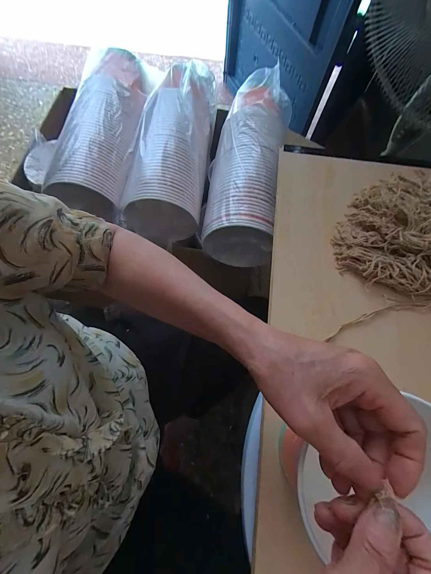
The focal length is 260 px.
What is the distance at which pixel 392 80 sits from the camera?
2.317 feet

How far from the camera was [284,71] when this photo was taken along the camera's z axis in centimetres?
119.5

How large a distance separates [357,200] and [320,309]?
0.22 m

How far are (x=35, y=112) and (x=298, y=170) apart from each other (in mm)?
1725

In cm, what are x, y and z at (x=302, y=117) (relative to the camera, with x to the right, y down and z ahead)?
(36.8, -71.6, 113.1)

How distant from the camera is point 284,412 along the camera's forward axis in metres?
0.18

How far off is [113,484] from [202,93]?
0.83m

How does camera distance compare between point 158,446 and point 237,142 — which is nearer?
point 158,446

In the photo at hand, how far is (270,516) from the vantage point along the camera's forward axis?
309 mm

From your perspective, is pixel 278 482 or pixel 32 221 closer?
pixel 32 221

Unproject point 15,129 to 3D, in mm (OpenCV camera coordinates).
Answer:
(-1079, -849, 1401)

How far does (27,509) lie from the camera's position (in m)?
0.20

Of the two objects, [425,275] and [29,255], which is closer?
[29,255]

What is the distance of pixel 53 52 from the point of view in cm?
150.6

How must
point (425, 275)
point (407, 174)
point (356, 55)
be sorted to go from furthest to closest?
point (356, 55)
point (407, 174)
point (425, 275)

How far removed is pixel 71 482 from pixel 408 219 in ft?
1.88

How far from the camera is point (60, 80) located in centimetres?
158.1

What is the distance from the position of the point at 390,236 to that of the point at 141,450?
483mm

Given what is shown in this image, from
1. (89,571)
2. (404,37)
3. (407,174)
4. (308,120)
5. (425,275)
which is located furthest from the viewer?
(308,120)

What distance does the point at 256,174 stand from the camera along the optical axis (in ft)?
1.80

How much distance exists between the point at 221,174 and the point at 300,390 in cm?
53.6

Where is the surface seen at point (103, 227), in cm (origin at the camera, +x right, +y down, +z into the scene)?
(-12.3, -6.5, 28.6)

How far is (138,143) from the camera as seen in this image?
590 mm
